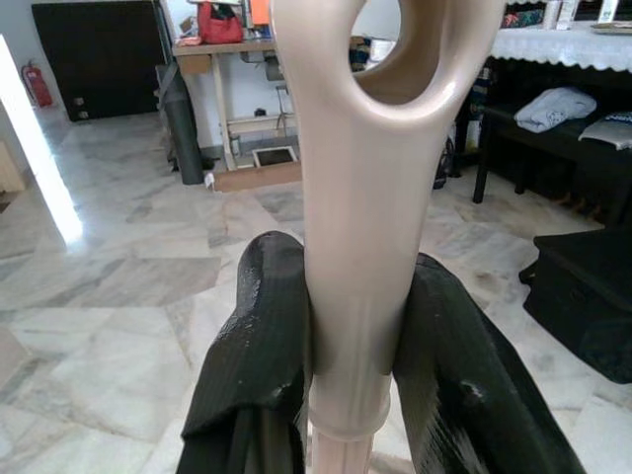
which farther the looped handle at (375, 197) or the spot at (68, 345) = spot at (68, 345)
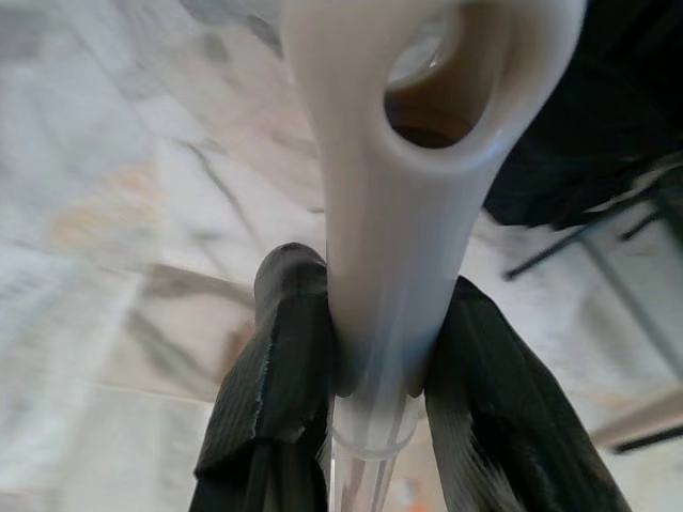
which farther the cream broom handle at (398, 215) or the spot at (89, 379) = spot at (89, 379)
